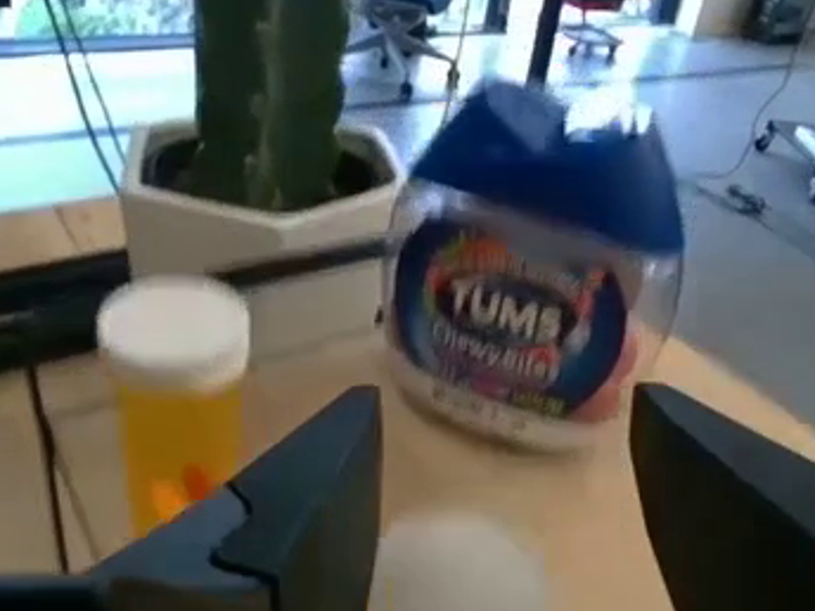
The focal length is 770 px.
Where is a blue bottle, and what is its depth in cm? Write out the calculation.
Position in the image: (531, 311)
Edges: (389, 232), (674, 304)
Apparent span = sqrt((674 - 389)^2 + (304 - 232)^2) = 294 px
True span: about 7.5 cm
Distance = focal length * true span / apparent span = 770 * 7.5 / 294 = 19.6 cm
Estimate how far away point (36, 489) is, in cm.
36.2
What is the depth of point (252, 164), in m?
0.348
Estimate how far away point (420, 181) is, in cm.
19.4
